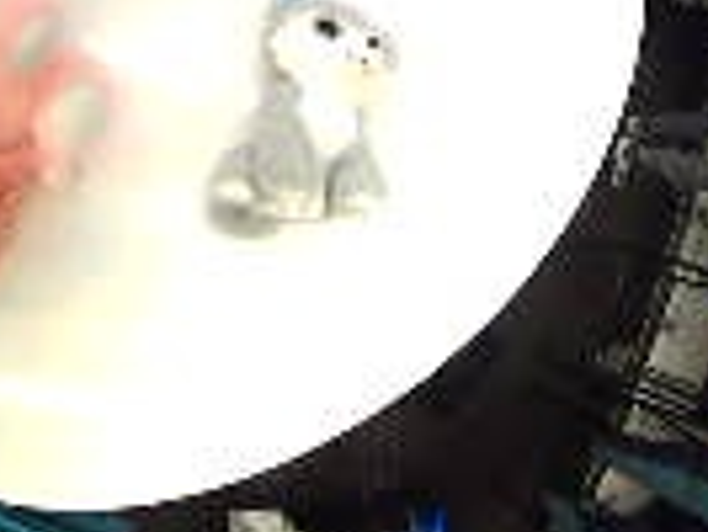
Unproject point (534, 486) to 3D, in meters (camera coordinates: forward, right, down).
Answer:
(1.622, 0.798, 1.090)

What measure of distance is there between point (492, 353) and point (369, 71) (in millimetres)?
1020

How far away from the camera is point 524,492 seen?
5.223 ft

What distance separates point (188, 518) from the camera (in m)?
1.017

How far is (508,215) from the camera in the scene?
13.70 inches

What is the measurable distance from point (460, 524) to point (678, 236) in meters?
1.933

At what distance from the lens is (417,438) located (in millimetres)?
1276

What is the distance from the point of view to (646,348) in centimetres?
172.8

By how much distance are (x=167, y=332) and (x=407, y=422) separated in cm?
111.4

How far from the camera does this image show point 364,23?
8.71 inches

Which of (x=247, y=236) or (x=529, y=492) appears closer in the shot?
(x=247, y=236)

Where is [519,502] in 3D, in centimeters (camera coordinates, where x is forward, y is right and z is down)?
(158.9, 69.9, 113.9)

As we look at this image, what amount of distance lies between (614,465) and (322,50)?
4.435 feet

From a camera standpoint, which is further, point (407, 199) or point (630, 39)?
point (630, 39)

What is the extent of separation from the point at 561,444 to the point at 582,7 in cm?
190.4

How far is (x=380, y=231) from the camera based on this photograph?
309mm

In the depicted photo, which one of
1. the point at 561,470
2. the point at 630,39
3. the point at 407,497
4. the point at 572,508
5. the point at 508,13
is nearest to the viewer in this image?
the point at 508,13

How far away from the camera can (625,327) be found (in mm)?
1689

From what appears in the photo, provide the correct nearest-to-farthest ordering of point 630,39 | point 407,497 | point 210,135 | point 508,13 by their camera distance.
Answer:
point 210,135, point 508,13, point 630,39, point 407,497

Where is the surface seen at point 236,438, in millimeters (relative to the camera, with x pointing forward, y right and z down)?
(303, -97, 130)

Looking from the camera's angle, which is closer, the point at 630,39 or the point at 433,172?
the point at 433,172

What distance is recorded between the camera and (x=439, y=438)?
4.304 feet

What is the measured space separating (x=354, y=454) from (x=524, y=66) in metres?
1.171
